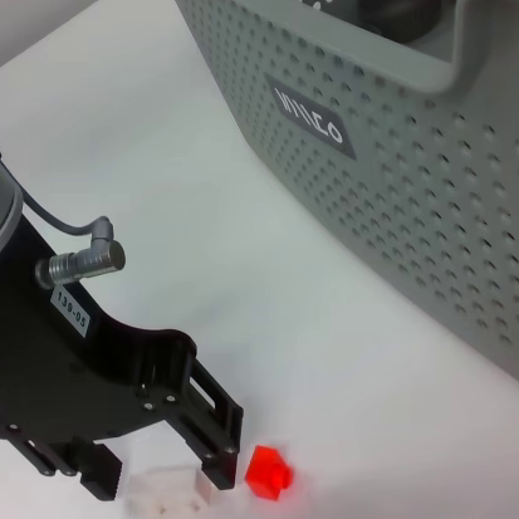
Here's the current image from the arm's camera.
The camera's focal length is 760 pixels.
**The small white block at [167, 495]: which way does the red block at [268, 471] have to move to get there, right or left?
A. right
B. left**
B. left

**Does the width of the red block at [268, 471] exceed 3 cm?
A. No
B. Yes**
A. No

